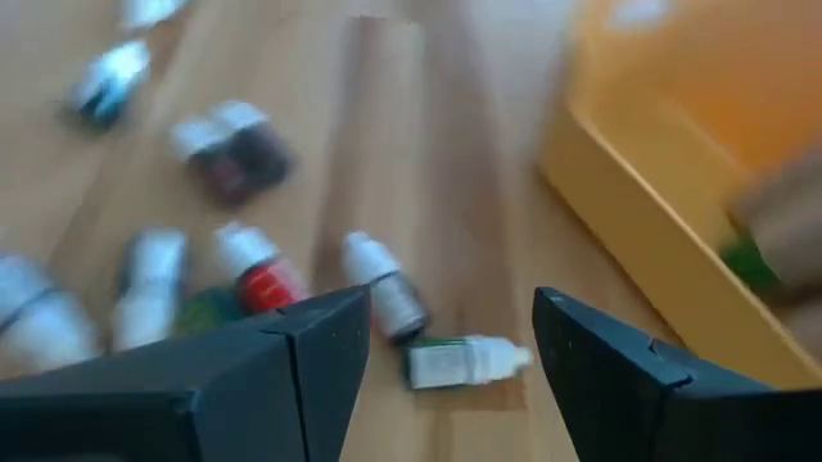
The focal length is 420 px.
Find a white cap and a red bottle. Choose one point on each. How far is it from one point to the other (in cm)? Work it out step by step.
White cap: at (369, 262), depth ≈ 16.4 cm
Red bottle: at (270, 281), depth ≈ 15.1 cm
Gap in the image plane ≈ 3.5 cm
Depth gap = 16.4 - 15.1 = 1.3 cm
Total distance = √(gap in the image plane² + depth gap²) = √(3.5² + 1.3²) = 3.7 cm
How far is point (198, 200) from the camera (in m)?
0.182
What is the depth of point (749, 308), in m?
0.137
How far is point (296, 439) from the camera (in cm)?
5.8
